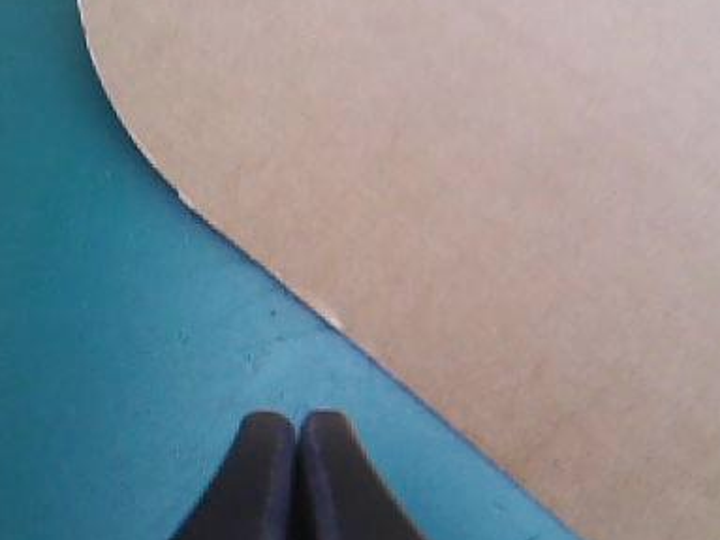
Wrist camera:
- How far apart are the spot near (531,168) and the spot at (651,196) in real space, point to point? Report lengths in centimeters. Round it.
- around 4 centimetres
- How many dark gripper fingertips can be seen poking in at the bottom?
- There are two dark fingertips side by side.
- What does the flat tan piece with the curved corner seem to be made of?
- It looks like cardboard or a thin wood fibreboard.
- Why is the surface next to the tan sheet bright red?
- It isn't red; it's teal blue.
